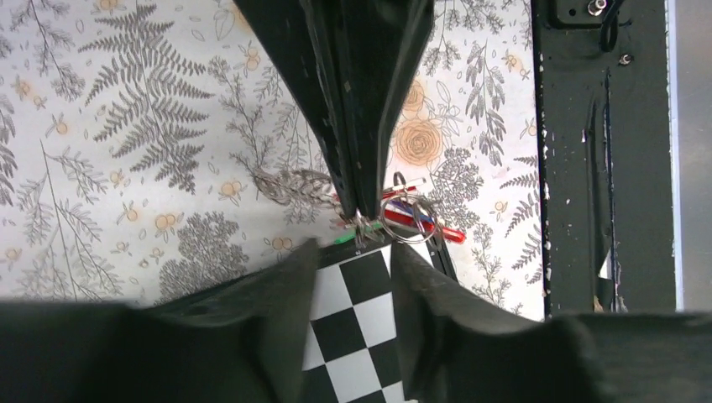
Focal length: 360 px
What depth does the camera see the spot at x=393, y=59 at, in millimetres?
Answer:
86 millimetres
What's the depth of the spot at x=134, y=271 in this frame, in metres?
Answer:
0.293 metres
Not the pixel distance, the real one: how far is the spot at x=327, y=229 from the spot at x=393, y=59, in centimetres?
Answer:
22.8 centimetres
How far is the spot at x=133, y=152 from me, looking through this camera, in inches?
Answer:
11.5 inches
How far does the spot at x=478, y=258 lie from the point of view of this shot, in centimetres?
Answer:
31.5 centimetres
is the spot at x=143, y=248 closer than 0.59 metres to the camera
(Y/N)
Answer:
Y
